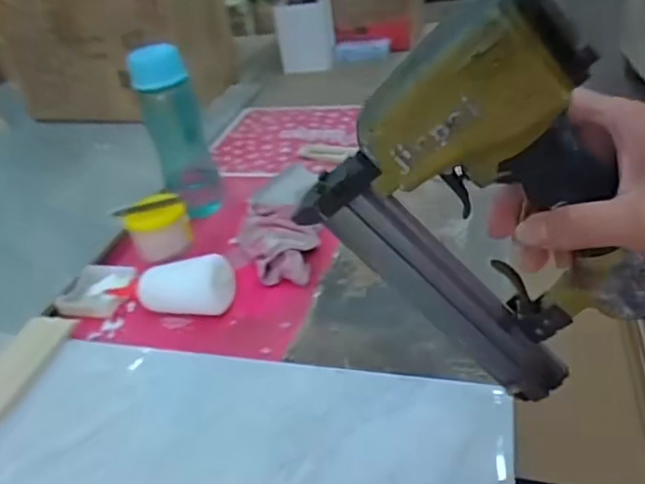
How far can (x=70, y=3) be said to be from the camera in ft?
3.25

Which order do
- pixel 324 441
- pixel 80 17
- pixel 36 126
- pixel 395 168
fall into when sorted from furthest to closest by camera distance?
pixel 36 126 → pixel 80 17 → pixel 324 441 → pixel 395 168

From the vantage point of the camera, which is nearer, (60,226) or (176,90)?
(176,90)

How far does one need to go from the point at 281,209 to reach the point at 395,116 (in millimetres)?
484

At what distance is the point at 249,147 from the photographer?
3.234ft

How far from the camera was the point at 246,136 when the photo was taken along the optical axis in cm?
102.7

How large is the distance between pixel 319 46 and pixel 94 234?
68.9 centimetres

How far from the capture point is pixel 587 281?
1.029 feet

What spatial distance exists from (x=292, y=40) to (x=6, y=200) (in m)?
0.67

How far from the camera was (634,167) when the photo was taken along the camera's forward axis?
273 mm

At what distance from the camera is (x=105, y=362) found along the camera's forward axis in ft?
1.80

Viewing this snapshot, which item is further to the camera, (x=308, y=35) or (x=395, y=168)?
(x=308, y=35)

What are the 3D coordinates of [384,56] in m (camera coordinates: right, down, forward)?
(0.142, -0.424, 1.278)

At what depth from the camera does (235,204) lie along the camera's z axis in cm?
82.8

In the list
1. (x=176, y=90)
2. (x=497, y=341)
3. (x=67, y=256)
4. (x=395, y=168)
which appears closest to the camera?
(x=395, y=168)

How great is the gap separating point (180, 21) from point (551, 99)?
3.029ft

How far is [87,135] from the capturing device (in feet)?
3.70

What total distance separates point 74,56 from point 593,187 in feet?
3.46

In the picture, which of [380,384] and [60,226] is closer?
[380,384]

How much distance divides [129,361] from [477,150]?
0.42 metres

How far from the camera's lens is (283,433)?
1.498ft

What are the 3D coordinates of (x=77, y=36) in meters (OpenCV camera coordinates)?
(-0.457, -0.383, 1.042)

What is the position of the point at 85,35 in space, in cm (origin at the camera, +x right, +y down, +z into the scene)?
(-43.6, -38.0, 102.9)
